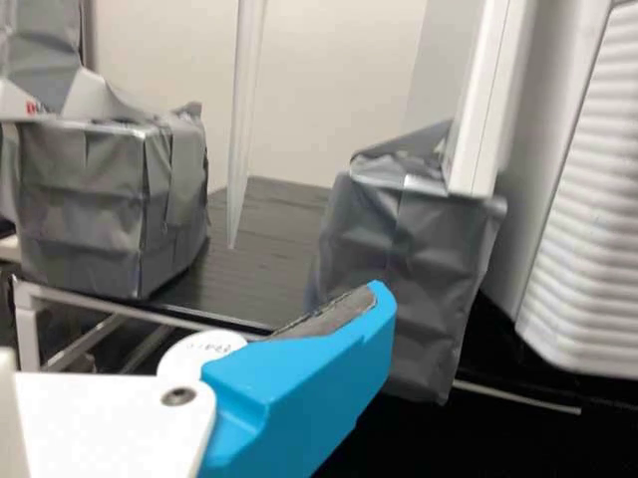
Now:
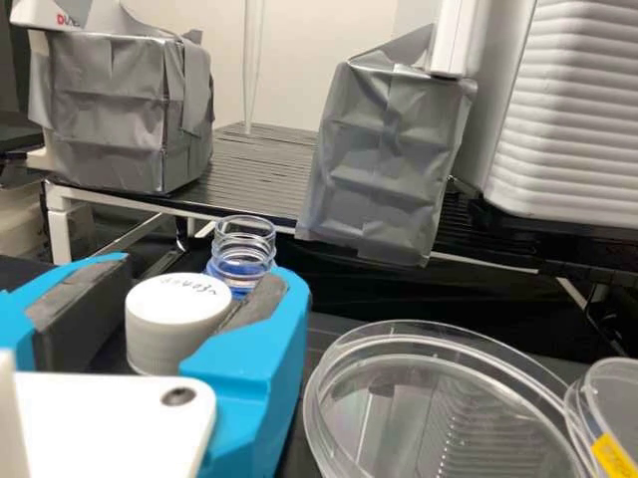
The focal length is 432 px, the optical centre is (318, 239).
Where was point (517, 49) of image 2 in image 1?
[556, 160]
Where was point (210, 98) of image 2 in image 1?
[204, 180]
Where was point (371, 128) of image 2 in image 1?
[377, 248]
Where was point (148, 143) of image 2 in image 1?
[123, 245]
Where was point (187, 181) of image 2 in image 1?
[173, 276]
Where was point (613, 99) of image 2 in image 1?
out of view
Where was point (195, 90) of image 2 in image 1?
[185, 177]
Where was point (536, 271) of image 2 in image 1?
[579, 411]
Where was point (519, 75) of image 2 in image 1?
[559, 193]
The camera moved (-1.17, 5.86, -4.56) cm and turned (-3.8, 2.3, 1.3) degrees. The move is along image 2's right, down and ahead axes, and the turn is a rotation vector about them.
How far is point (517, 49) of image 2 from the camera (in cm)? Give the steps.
Match in image 1: (556, 160)
Lens distortion: small
Without the rotation = (556, 160) rotated by (3.8, -2.3, -1.3) degrees = (535, 127)
Shift in y = 127 − 49 = 78 px
Pixels from centre = 127 − 239 = -112 px
Depth = (focal length × move down − pixels from centre × move ahead) ÷ shift = (432 × 5.86 − (-112) × (-4.56)) ÷ 78 = (2531.52 − 510.72) ÷ 78 = 2020.8 ÷ 78 = 25.9 cm
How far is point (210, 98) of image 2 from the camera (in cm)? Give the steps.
Match in image 1: (204, 180)
Lens distortion: small
Without the rotation = (204, 180) rotated by (3.8, -2.3, -1.3) degrees = (182, 153)
Shift in y = 153 − 98 = 55 px
Pixels from centre = 153 − 239 = -86 px
Depth = (focal length × move down − pixels from centre × move ahead) ÷ shift = (432 × 5.86 − (-86) × (-4.56)) ÷ 55 = (2531.52 − 392.16) ÷ 55 = 2139.36 ÷ 55 = 38.9 cm
